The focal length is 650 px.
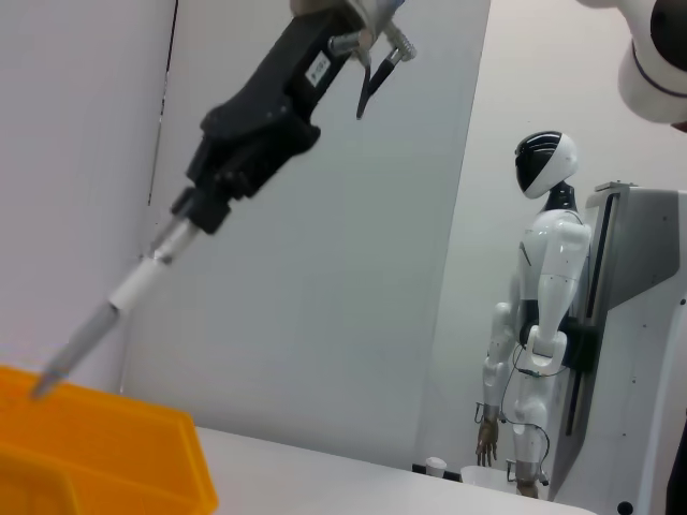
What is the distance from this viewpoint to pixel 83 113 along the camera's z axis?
672 millimetres

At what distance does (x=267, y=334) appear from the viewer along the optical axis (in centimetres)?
85.2

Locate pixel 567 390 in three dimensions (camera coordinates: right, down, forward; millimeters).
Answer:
(684, 386, 1952)

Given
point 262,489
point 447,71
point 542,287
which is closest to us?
point 262,489

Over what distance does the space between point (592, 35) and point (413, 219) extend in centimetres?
205.2

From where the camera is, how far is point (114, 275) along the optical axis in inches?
32.06

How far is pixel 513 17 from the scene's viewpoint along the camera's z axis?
253.9cm

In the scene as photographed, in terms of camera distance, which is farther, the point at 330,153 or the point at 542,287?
the point at 542,287

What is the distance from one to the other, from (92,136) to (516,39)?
2.189m

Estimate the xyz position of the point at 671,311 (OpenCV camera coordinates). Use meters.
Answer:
(0.935, 0.145, 1.844)

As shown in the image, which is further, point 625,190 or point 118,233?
point 625,190

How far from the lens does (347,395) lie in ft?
2.746

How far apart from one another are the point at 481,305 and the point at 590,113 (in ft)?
2.729

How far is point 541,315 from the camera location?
1.814 meters

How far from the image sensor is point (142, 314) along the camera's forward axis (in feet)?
2.890

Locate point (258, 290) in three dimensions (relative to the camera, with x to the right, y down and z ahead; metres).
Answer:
(-0.102, 0.040, 0.853)

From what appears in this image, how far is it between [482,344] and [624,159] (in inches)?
34.31

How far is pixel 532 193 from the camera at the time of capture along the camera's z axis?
2.002 metres

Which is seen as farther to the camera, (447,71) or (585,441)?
(585,441)

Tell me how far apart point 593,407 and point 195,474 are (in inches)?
65.78

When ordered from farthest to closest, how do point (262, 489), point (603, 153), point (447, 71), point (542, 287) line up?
point (603, 153), point (542, 287), point (447, 71), point (262, 489)

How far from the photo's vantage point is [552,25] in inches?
99.08

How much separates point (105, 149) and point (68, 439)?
34.1cm
